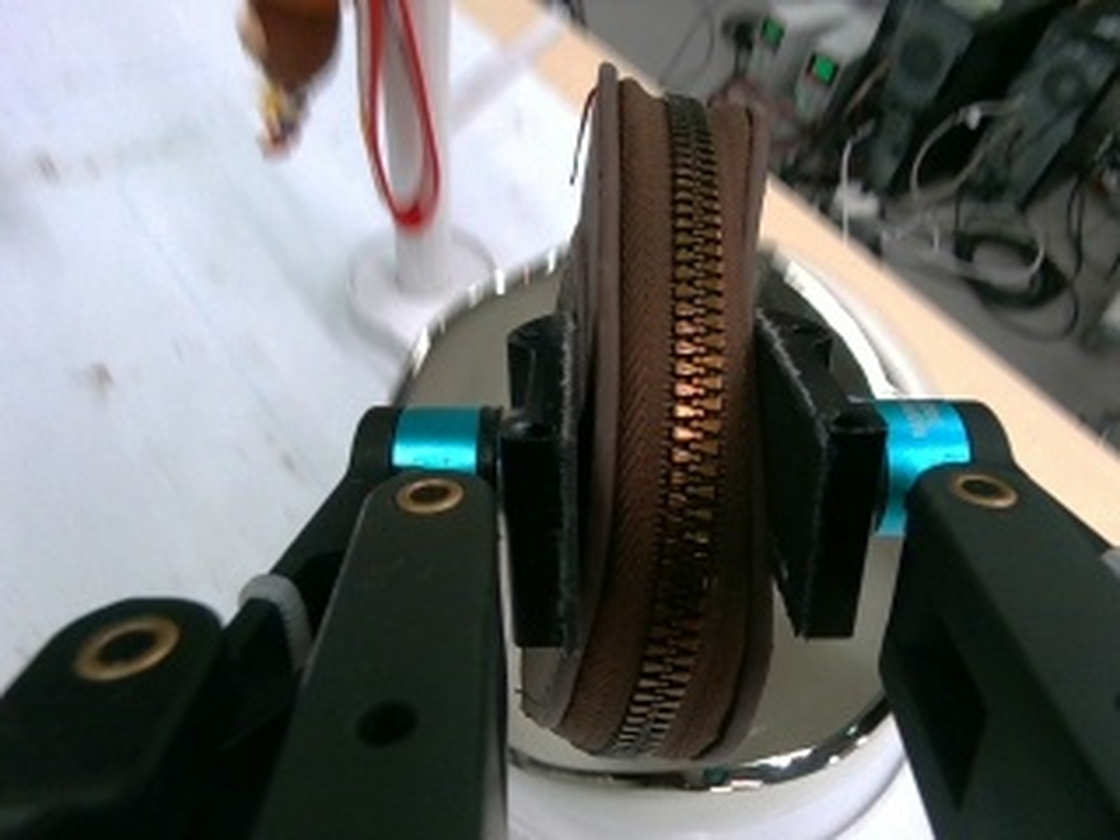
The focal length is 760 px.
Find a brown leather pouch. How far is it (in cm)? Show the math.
Pixel: (649, 691)
Opposite edges: (635, 754), (703, 106)
Size in the image = sqrt((703 - 635)^2 + (754 - 106)^2) = 652 px
Physical size: about 9.5 cm
Distance = focal length * physical size / size in the image = 760 * 9.5 / 652 = 11.1 cm
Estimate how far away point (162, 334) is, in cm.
27.5
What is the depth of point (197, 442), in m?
0.25
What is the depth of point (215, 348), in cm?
27.4
